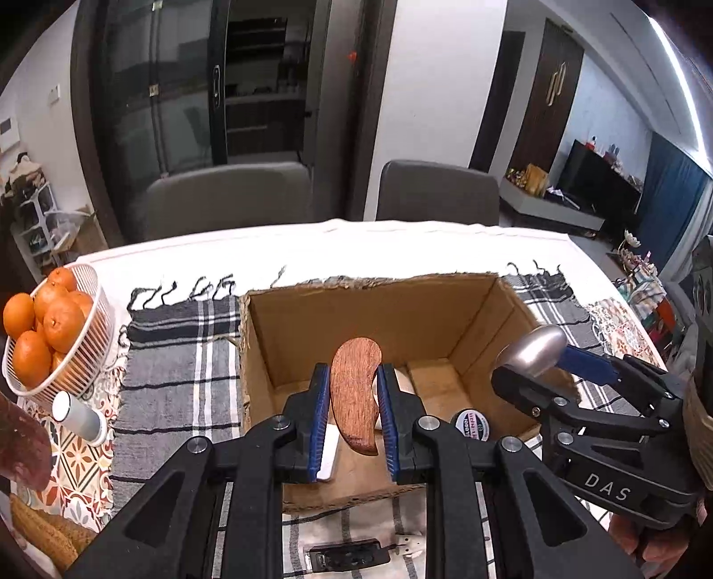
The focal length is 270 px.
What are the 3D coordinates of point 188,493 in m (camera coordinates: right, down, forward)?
(-0.038, 0.044, 0.043)

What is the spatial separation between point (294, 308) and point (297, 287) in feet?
0.058

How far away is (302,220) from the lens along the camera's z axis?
0.526 m

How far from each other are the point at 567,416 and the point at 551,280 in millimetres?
541

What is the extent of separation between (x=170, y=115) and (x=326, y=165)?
926 millimetres

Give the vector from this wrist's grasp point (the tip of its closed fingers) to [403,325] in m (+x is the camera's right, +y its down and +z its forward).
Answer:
(0.047, -0.013, 0.126)

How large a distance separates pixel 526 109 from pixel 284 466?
2963 millimetres

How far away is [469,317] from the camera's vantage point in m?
0.277

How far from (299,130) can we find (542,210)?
2722mm

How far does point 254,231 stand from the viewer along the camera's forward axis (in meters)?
0.493

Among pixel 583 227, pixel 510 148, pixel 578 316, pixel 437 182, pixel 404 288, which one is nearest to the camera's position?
pixel 404 288

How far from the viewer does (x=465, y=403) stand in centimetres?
29.3

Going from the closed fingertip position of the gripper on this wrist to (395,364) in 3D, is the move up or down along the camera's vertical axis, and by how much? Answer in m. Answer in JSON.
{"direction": "down", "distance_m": 0.036}

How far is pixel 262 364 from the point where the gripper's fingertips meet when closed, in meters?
0.117

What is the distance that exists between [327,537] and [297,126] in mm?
3287

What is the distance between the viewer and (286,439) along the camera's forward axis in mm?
72

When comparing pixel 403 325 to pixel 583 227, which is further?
pixel 583 227

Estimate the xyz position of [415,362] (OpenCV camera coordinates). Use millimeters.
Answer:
(73, 72, 317)

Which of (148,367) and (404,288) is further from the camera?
(148,367)

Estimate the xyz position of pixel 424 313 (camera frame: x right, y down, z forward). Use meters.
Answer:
(0.067, 0.010, 0.251)

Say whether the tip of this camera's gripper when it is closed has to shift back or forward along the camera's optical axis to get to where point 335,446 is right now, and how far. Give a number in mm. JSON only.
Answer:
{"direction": "forward", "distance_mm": 91}

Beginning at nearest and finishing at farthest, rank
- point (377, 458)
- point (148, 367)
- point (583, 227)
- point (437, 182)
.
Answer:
point (377, 458)
point (148, 367)
point (437, 182)
point (583, 227)

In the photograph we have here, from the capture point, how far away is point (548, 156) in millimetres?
2068

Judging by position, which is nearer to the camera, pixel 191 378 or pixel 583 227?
pixel 191 378

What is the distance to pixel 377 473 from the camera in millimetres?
233

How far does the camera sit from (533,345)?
0.132 m

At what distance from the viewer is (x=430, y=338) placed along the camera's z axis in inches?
11.34
